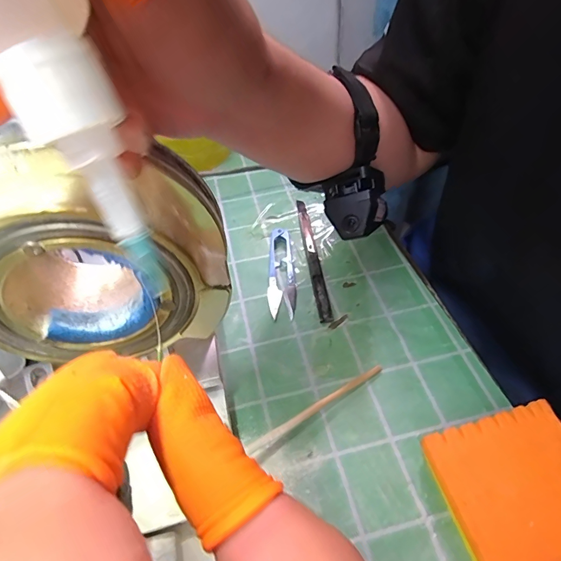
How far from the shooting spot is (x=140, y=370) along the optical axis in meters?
0.101

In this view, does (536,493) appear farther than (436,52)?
No

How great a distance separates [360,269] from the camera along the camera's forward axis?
1.180ft

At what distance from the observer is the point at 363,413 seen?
0.899 feet

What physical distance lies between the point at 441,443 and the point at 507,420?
4.4 centimetres

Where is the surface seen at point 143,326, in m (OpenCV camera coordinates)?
(-0.065, 0.022, 0.187)

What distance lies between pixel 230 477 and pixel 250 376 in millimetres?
207

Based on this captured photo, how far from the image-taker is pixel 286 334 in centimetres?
32.1

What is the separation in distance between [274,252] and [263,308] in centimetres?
6.7

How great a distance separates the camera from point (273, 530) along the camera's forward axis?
8.7cm

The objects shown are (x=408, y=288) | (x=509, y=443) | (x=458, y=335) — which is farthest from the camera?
(x=408, y=288)

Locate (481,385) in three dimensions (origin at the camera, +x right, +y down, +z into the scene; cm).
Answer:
(14.4, 7.5, 28.2)

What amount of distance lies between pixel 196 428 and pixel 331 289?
25.9 cm

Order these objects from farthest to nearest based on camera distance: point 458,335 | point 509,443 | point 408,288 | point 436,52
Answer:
1. point 408,288
2. point 458,335
3. point 436,52
4. point 509,443

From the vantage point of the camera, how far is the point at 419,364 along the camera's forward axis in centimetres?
29.5

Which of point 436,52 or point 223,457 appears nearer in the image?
point 223,457

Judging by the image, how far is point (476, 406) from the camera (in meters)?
0.272

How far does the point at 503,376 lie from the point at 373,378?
0.365ft

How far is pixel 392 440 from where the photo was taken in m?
0.260

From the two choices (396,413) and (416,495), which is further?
(396,413)

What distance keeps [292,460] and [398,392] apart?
89 millimetres

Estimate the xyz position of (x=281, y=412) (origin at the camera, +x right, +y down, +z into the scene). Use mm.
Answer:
(1, 94, 279)

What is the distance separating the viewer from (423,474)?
9.60 inches
